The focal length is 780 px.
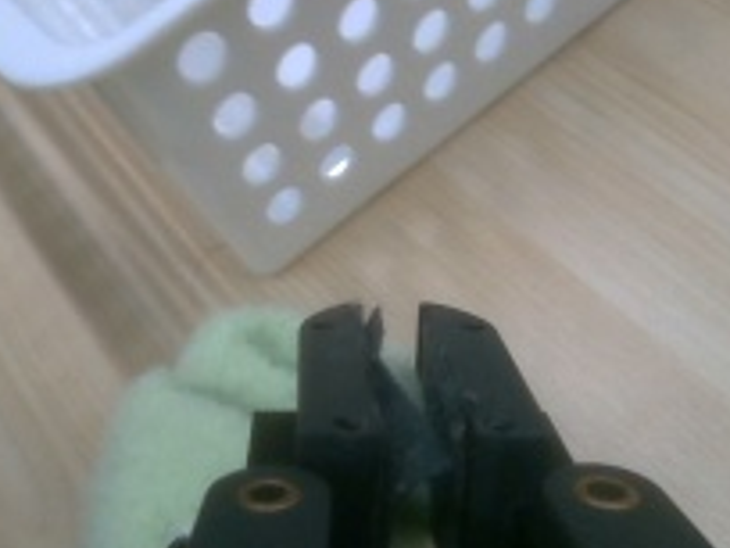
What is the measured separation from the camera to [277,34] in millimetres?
137

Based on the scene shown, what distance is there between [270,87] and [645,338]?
0.090m

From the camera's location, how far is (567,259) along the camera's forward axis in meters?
0.173

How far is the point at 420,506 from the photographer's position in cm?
9.1

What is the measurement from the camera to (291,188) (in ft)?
0.554

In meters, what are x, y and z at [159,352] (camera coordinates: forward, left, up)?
(0.188, 0.051, -0.019)

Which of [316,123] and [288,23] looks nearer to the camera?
[288,23]

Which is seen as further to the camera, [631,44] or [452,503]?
[631,44]

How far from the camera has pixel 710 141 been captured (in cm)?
17.9

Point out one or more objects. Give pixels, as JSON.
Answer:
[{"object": "green plush", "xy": [184, 424]}]

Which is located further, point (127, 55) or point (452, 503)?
point (127, 55)

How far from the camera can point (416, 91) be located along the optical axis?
0.571ft

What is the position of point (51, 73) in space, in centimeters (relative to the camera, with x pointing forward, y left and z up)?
(11.7, 4.8, 3.0)

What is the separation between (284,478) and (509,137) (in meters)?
0.137

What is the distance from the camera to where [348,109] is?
163 mm

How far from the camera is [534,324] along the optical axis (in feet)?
0.551

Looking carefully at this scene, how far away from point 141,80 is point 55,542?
0.109 m

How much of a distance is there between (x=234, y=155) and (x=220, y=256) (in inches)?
2.01
